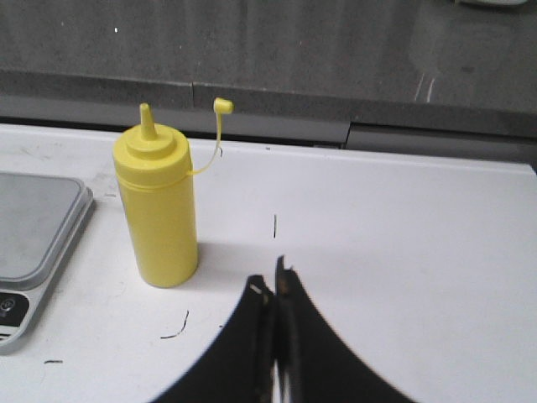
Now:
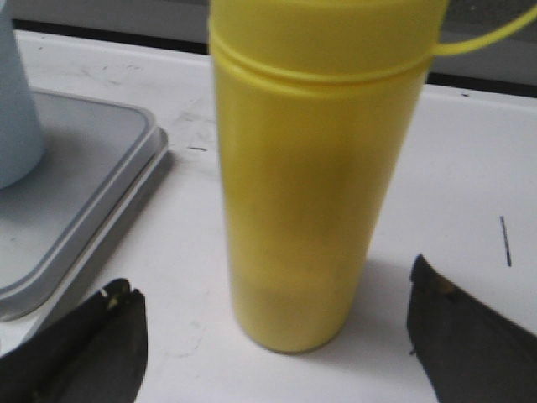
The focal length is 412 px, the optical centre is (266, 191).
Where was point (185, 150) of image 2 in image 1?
[103, 197]
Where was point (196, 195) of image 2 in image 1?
[113, 222]
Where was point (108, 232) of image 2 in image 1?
[67, 247]
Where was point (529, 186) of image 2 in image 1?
[290, 196]
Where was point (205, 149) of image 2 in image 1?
[115, 195]
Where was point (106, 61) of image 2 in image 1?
[38, 142]
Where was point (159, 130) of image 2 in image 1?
[87, 189]
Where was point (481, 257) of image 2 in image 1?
[261, 233]
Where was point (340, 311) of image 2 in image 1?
[189, 264]
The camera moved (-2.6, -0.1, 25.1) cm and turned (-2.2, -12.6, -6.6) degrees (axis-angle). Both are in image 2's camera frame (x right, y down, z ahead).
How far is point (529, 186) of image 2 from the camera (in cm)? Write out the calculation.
In image 1: (290, 196)
Lens distortion: small
Without the rotation = (290, 196) rotated by (2.2, 12.6, 6.6) degrees = (384, 188)
Parallax in x = 384 − 529 = -145 px
Pixels from centre = 384 − 266 = 118 px
Depth = (focal length × move right − pixels from centre × move ahead) ÷ parallax = (412 × (-2.6) − 118 × 25.1) ÷ (-145) = (-1071.2 − 2961.8) ÷ (-145) = -4033 ÷ (-145) = 27.8 cm
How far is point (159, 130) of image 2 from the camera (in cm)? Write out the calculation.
In image 1: (87, 189)
Lens distortion: small
Without the rotation = (87, 189) rotated by (2.2, 12.6, 6.6) degrees = (189, 160)
Parallax in x = 189 − 159 = 30 px
Pixels from centre = 189 − 266 = -77 px
Depth = (focal length × move right − pixels from centre × move ahead) ÷ parallax = (412 × (-2.6) − (-77) × 25.1) ÷ 30 = (-1071.2 − (-1932.7)) ÷ 30 = 861.5 ÷ 30 = 28.7 cm
